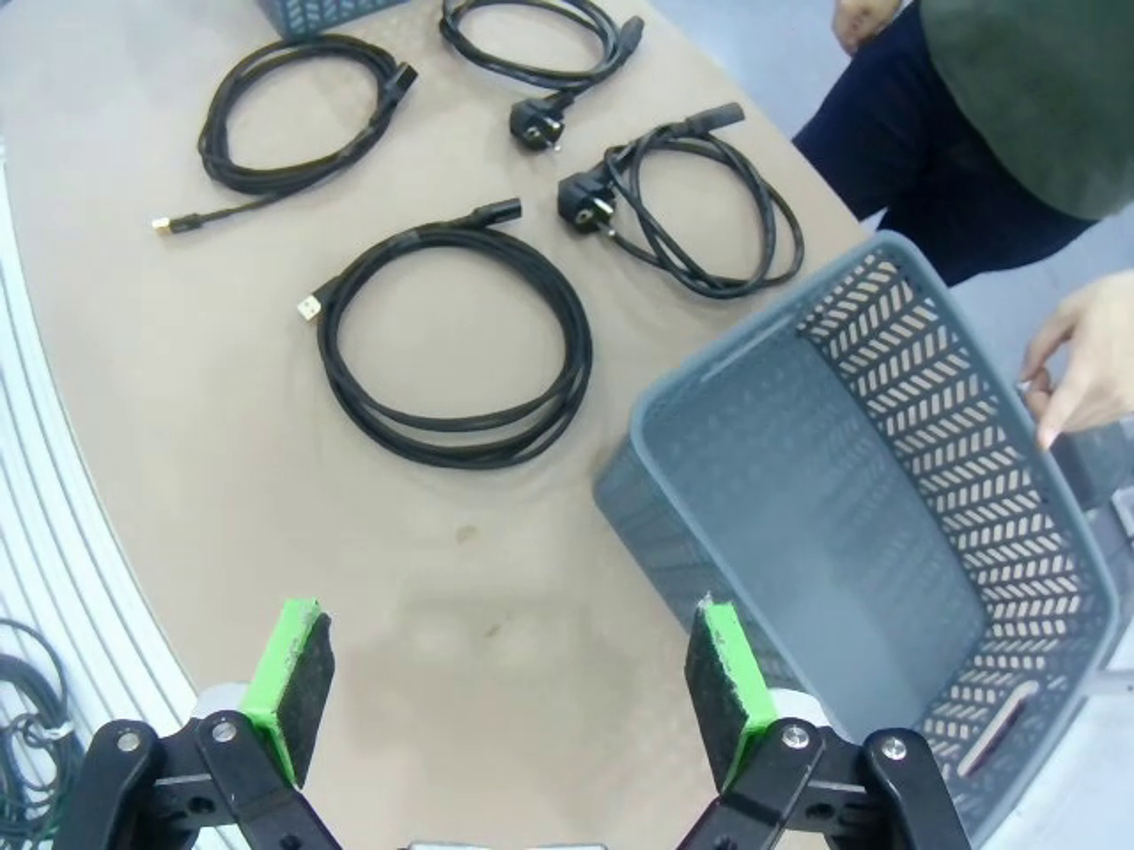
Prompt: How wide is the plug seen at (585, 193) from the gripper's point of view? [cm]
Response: Approximately 3.7cm.

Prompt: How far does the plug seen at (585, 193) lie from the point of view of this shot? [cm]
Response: It's 40.3cm away.

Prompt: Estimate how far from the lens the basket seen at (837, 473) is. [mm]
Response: 415mm from the camera.

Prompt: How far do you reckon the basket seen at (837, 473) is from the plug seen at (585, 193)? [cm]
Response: About 25.4cm apart.

